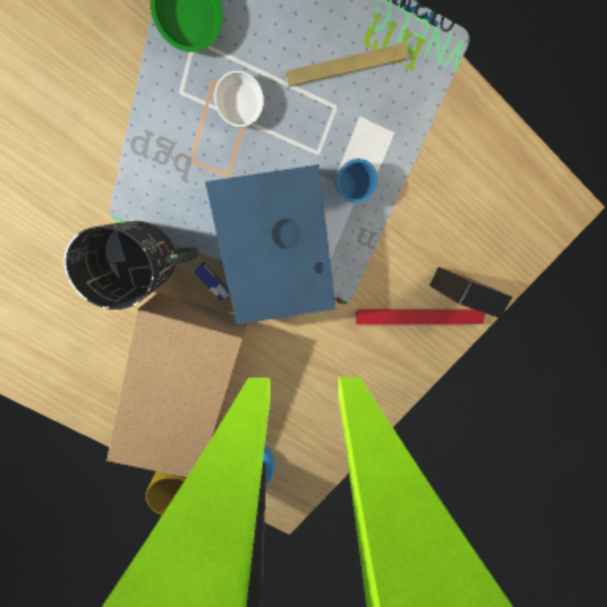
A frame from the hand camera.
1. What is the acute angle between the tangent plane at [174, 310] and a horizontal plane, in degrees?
89°.
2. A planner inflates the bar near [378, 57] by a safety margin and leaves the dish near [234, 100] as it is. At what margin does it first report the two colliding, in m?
0.031 m.
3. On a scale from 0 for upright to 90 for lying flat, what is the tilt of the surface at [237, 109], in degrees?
89°.
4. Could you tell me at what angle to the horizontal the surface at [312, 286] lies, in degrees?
0°.
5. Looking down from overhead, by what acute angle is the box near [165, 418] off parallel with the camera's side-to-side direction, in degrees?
71°.
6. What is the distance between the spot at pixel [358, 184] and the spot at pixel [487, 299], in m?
0.199 m.
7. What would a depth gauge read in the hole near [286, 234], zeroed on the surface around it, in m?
0.006 m.
